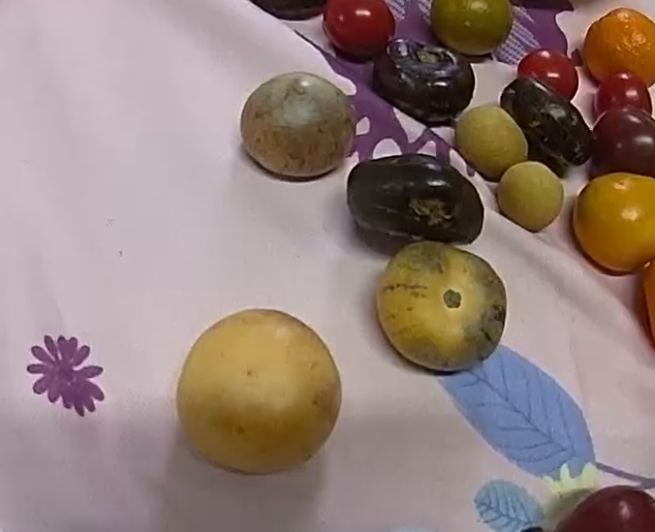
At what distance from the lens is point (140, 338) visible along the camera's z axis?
7.14 inches

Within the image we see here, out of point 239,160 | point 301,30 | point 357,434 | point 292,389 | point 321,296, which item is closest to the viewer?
point 292,389

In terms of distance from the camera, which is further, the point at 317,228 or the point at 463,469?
the point at 317,228

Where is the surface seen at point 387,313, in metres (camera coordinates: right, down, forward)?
(0.018, 0.014, 0.180)

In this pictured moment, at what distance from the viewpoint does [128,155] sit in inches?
8.43

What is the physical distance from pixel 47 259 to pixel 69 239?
0.034 feet

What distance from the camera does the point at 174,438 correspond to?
0.548 ft

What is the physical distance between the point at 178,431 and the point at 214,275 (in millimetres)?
54

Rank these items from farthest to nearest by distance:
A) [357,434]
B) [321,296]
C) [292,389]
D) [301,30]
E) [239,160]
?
1. [301,30]
2. [239,160]
3. [321,296]
4. [357,434]
5. [292,389]

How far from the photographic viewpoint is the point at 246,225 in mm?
207

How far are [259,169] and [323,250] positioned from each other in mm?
41

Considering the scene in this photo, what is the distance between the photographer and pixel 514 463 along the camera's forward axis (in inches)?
7.12

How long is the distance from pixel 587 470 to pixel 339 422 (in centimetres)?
9.0

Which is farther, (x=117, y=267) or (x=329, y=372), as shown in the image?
(x=117, y=267)

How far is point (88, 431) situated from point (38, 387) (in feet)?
0.07

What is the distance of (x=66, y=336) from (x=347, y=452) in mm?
96

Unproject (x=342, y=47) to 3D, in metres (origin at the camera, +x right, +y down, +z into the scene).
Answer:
(0.008, -0.096, 0.251)

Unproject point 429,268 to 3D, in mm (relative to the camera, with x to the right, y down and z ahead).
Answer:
(31, 0, 178)

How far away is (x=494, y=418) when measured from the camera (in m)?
0.19

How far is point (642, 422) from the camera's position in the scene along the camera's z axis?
19.5cm

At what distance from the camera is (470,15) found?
0.821ft

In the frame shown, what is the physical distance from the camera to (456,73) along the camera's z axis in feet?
0.77

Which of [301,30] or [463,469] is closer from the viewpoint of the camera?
[463,469]
